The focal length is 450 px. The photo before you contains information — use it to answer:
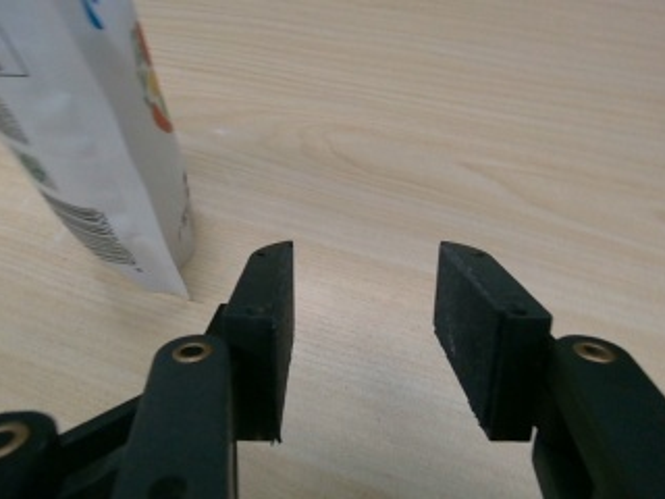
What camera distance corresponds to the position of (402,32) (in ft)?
0.994

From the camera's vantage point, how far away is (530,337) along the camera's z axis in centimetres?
7.2

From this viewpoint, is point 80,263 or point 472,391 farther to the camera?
point 80,263

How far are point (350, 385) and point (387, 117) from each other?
151 millimetres

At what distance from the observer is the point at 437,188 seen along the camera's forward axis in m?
0.210

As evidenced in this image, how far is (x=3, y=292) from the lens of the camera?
0.170 metres

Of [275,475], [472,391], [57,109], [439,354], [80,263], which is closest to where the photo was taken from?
[472,391]

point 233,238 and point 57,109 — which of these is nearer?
point 57,109

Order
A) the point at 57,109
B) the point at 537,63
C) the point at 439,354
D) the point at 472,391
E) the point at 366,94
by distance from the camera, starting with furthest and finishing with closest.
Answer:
the point at 537,63 > the point at 366,94 > the point at 439,354 > the point at 57,109 > the point at 472,391

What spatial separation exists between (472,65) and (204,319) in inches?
8.78

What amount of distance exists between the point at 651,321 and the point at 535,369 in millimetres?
126

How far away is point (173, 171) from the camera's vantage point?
153 millimetres

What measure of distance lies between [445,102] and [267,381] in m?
0.219

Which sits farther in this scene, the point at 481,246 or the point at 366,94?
the point at 366,94

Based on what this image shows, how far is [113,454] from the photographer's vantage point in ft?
0.210

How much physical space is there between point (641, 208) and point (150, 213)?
20.5 centimetres

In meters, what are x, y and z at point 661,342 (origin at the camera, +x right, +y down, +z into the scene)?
(0.118, 0.033, 0.162)

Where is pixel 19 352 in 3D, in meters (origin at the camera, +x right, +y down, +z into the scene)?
(-0.109, 0.036, 0.155)

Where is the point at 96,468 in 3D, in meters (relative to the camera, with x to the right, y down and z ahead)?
(-0.032, 0.030, 0.061)

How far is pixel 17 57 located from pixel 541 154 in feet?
0.707

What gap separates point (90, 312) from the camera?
6.52 inches

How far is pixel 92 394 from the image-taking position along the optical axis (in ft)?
0.480

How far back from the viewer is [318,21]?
31.1 cm
